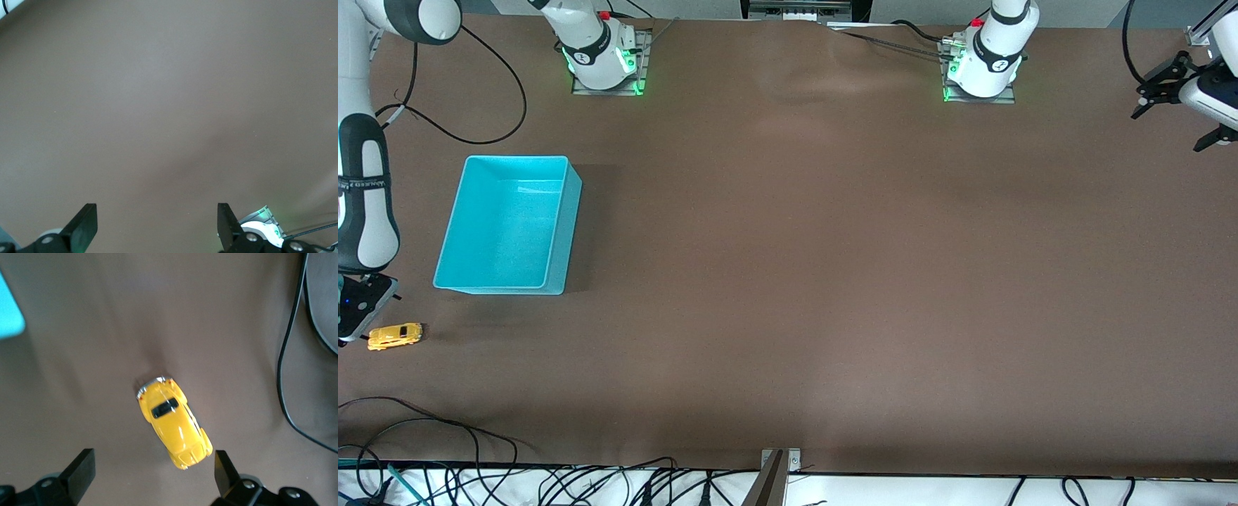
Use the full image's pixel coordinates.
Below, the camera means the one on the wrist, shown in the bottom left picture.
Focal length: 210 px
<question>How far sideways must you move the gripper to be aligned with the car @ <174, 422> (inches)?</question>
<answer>0.6 to the right</answer>
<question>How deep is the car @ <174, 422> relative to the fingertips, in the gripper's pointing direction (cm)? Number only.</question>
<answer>3.2</answer>
